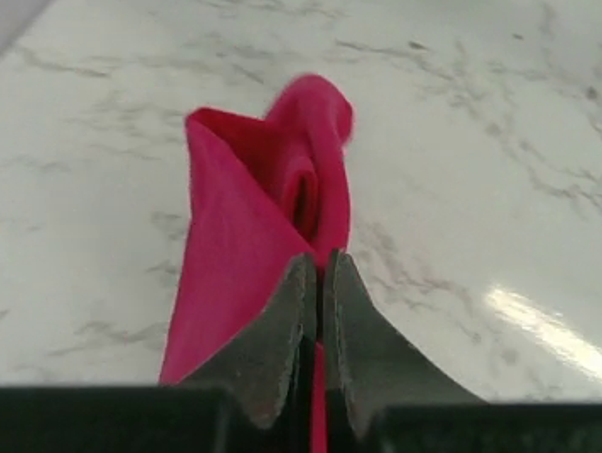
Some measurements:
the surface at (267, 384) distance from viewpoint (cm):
8.1
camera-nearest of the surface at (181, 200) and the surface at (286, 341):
surface at (286, 341)
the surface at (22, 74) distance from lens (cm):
62.8
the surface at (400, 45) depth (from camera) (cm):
60.7
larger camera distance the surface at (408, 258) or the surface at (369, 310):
surface at (408, 258)
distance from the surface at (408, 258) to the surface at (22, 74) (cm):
39.7
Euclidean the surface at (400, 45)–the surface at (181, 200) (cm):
24.5
